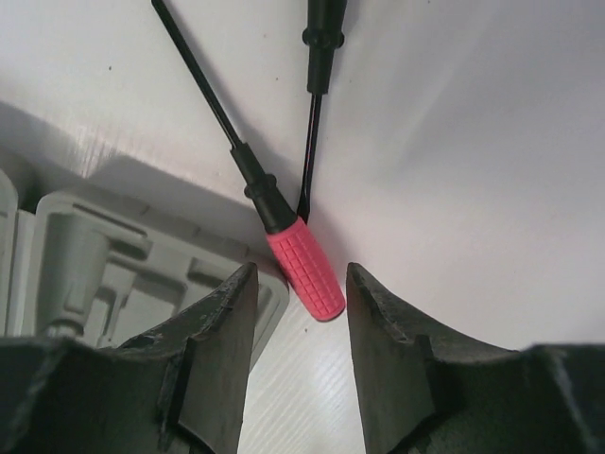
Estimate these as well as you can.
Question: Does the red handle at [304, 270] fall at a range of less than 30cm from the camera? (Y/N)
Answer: Y

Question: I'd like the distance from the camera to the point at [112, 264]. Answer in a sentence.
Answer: The camera is 19.3cm from the point at [112, 264].

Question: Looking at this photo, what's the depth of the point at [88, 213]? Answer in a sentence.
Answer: That's 16.5cm.

